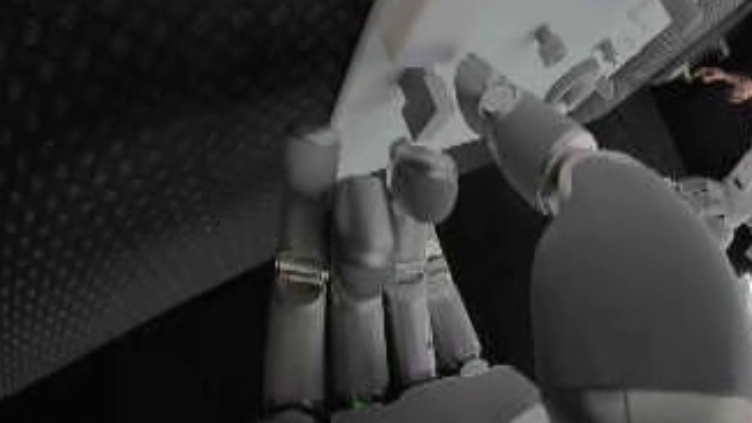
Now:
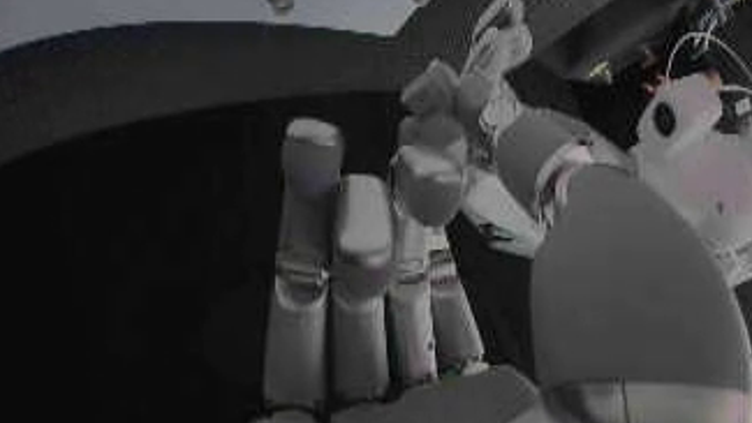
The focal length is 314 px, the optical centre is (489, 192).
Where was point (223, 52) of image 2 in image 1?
[479, 149]
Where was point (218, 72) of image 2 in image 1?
[468, 160]
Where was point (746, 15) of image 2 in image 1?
out of view
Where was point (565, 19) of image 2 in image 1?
[669, 58]
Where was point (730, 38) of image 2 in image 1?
out of view
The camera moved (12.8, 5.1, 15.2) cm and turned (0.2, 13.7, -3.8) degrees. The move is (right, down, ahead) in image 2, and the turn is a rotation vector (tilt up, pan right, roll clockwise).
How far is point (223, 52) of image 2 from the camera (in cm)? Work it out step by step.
Same point in image 1: (479, 149)
Lens distortion: too large to triangulate
Estimated depth ≈ 19.4 cm
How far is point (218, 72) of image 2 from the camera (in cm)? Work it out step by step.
Same point in image 1: (468, 160)
Lens distortion: too large to triangulate
Estimated depth ≈ 20.7 cm
